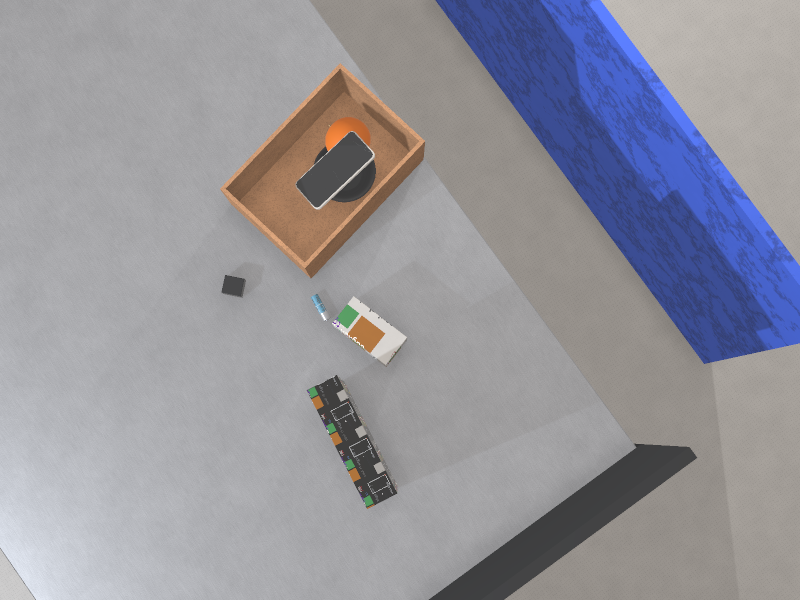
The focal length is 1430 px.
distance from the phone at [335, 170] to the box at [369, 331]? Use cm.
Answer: 29 centimetres.
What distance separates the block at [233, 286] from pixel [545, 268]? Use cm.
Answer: 105 centimetres.
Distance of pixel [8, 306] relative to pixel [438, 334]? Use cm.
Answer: 78 centimetres.
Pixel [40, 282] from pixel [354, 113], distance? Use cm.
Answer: 65 centimetres.
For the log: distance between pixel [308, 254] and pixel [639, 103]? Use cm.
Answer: 65 centimetres.
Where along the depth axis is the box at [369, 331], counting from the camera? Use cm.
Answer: 251 centimetres.
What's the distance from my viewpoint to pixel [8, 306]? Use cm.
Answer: 260 centimetres.
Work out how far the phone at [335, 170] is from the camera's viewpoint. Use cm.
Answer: 249 centimetres.
